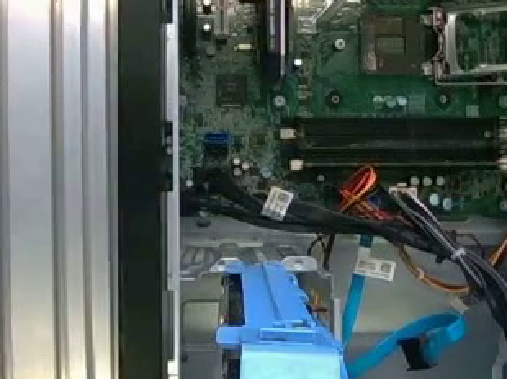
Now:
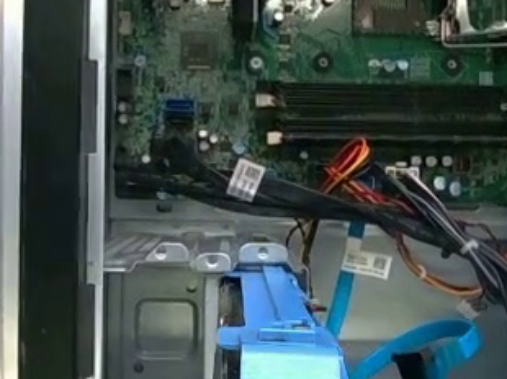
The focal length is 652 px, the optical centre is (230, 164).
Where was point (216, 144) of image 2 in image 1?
[247, 170]
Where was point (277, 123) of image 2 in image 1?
[298, 152]
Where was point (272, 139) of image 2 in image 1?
[294, 166]
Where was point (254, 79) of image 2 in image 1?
[277, 114]
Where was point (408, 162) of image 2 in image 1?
[407, 183]
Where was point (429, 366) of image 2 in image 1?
[424, 347]
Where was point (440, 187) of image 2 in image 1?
[435, 202]
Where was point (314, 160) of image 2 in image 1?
[329, 182]
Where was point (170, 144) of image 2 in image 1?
[214, 172]
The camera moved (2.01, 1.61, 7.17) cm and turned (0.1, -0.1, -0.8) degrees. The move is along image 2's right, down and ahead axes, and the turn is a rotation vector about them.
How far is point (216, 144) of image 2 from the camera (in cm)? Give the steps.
Match in image 1: (247, 170)
Lens distortion: small
Corrected for the turn = (247, 170) rotated by (-0.1, 0.1, 0.8) degrees = (248, 171)
Shift in x = 248 - 216 = 32 px
Pixels from centre = 248 - 230 = 18 px
Depth = (focal length · move right - pixels from centre · move ahead) / shift = (652 · 2.01 - 18 · 7.17) / 32 = (1310.52 - 129.06) / 32 = 1181.46 / 32 = 36.9 cm
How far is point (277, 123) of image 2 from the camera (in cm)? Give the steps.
Match in image 1: (298, 152)
Lens distortion: small
Corrected for the turn = (298, 152) rotated by (-0.1, 0.1, 0.8) degrees = (299, 154)
Shift in y = 154 - 123 = 31 px
Pixels from centre = 154 - 164 = -10 px
Depth = (focal length · move down - pixels from centre · move ahead) / shift = (652 · 1.61 - (-10) · 7.17) / 31 = (1049.72 - (-71.7)) / 31 = 1121.42 / 31 = 36.2 cm
